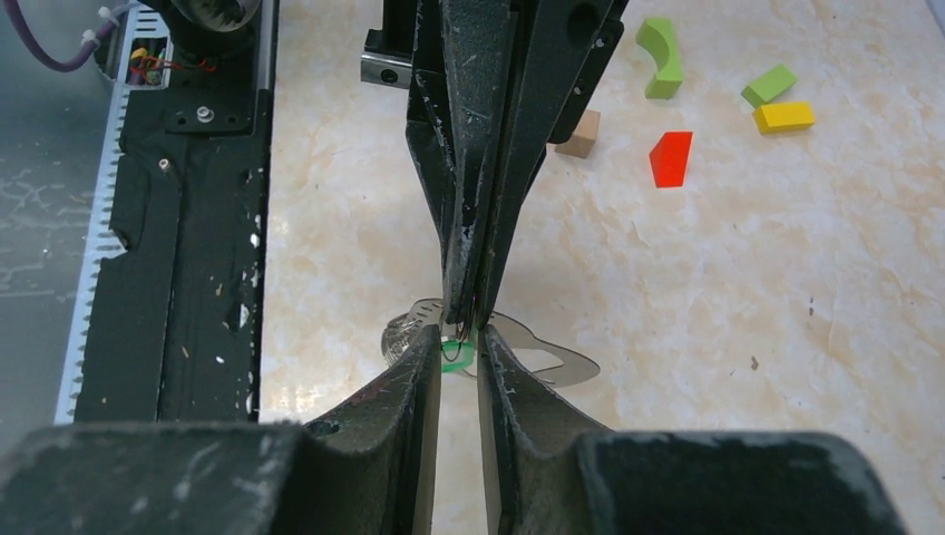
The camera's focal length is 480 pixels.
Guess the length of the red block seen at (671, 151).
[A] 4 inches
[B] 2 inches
[B] 2 inches
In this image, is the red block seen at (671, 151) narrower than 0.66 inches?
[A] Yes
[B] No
[B] No
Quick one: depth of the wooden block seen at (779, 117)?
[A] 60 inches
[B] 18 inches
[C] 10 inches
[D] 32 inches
[B] 18 inches
